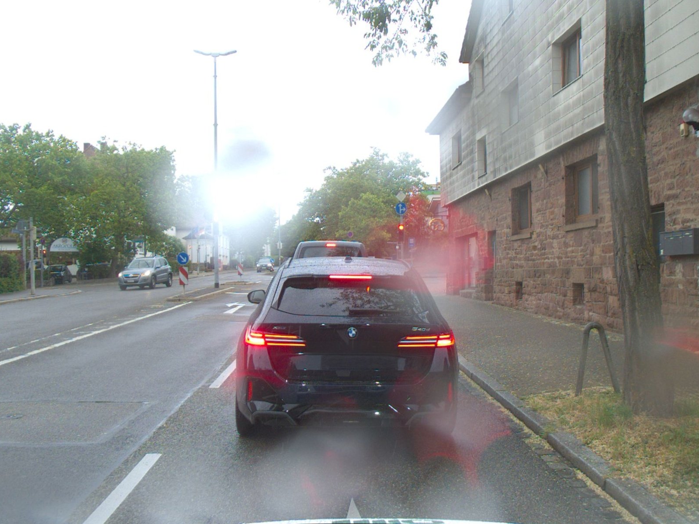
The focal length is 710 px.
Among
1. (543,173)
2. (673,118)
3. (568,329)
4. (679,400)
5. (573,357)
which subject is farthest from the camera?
(543,173)

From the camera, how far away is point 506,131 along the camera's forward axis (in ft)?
61.4

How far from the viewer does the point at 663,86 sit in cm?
1057

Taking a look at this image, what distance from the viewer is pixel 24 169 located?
55.5 m

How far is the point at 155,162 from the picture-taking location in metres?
58.5

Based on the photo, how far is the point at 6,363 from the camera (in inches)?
391

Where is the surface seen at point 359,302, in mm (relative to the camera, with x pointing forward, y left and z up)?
(5296, -75, -290)

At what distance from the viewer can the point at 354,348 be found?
5265 mm

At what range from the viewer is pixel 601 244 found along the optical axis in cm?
1341

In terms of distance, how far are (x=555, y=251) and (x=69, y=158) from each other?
48.8m

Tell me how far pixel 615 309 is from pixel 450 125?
1397cm

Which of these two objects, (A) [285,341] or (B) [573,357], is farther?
(B) [573,357]

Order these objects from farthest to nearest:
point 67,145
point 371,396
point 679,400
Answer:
1. point 67,145
2. point 679,400
3. point 371,396

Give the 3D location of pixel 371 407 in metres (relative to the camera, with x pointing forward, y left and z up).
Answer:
(5.21, -0.16, -1.02)

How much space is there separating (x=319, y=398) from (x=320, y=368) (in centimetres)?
21

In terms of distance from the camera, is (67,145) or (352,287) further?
(67,145)

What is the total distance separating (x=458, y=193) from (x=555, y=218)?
8.89m

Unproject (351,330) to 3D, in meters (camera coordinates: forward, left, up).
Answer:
(5.28, -0.02, -0.49)

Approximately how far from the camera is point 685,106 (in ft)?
34.4

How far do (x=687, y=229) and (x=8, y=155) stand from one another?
53.8 meters

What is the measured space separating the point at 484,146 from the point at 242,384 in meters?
17.6

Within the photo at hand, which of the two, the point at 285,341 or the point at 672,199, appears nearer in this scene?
the point at 285,341

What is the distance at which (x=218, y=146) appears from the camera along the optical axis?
3195 cm
